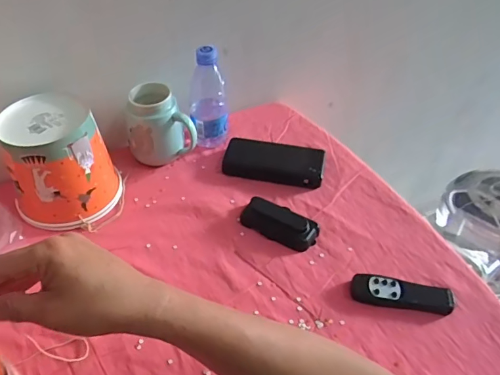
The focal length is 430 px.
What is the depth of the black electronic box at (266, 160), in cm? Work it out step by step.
Opposite edges: (223, 154), (323, 170)
True size across the view ~ 16.0 cm
Apparent size = sqrt((323 - 223)**2 + (170 - 154)**2) = 101 px
Distance = focal length * true size / apparent size = 430 * 16.0 / 101 = 68.1 cm
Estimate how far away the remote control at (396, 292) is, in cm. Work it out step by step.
Opposite edges: (349, 285), (455, 305)
True size across the view ~ 13.1 cm
Apparent size = sqrt((455 - 349)**2 + (305 - 285)**2) = 108 px
Distance = focal length * true size / apparent size = 430 * 13.1 / 108 = 52.2 cm
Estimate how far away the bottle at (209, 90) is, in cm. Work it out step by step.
Opposite edges: (203, 45), (212, 148)
True size across the view ~ 16.6 cm
Apparent size = sqrt((212 - 203)**2 + (148 - 45)**2) = 103 px
Distance = focal length * true size / apparent size = 430 * 16.6 / 103 = 69.3 cm
